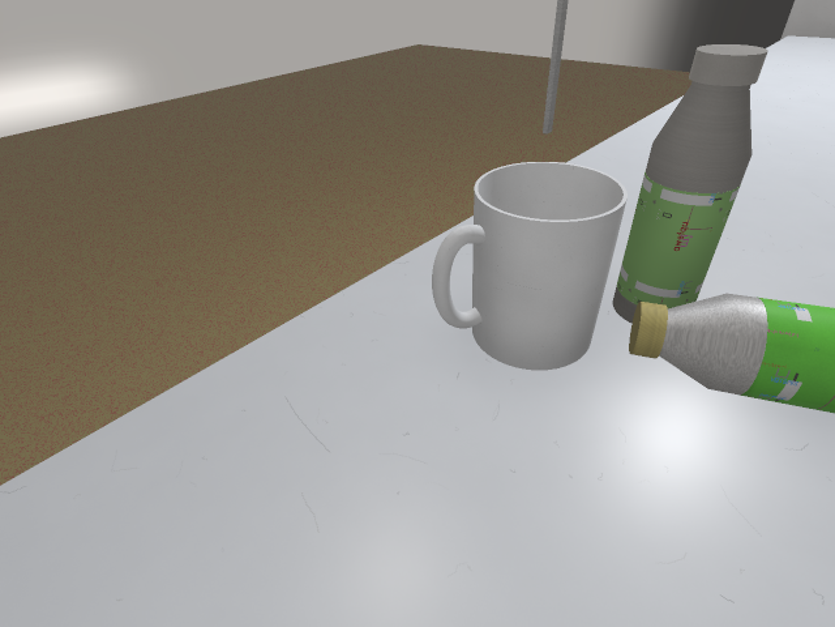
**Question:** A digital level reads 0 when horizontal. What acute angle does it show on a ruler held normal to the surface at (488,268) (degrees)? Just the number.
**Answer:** 1

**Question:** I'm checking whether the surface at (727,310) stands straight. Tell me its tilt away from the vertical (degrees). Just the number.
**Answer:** 62

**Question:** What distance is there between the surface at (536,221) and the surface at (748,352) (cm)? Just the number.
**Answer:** 12

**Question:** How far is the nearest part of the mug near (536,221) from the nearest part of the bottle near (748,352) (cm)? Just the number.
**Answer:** 2

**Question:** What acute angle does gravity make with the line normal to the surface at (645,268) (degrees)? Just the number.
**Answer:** 90

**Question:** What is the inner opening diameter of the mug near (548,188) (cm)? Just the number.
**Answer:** 7

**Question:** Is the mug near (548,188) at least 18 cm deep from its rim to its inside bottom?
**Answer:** No.

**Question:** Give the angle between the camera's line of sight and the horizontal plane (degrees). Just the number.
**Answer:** 37

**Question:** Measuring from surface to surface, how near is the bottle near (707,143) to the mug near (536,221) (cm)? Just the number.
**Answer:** 2

